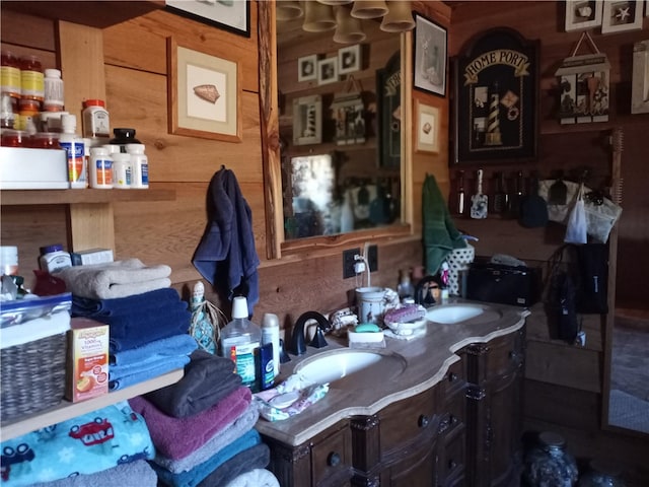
Question: Distance of the plastic bottle located at (241, 342) from the lens (centimeters)? Number only.
Answer: 238

Question: I want to know how far the folded white towel located at (115, 279) is from the green towel located at (437, 227). I need it in centimeters. Number only.
Answer: 217

Question: Please compute the straight-line distance between the hanging blue towel located at (228, 240) and the plastic bottle located at (241, 342). I need it in centimeters. Number only.
Answer: 35

Question: Give me the direct distance from the folded blue towel located at (123, 303) to the folded purple towel located at (191, 426). I need it in centimeters. Number only.
Answer: 39

Question: Out of the green towel located at (437, 227) and the folded purple towel located at (191, 426), which one is the farther away?
Answer: green towel

Question: I'd like the distance from the camera to the folded white towel located at (115, 279). I need it in centimeters. Number only.
Answer: 185

Question: Straight-line distance, point (112, 288) to point (303, 22) (centimeters)? Number only.
Answer: 161

Question: The folded blue towel located at (123, 303) further away than point (303, 22)? True or false?
Answer: False

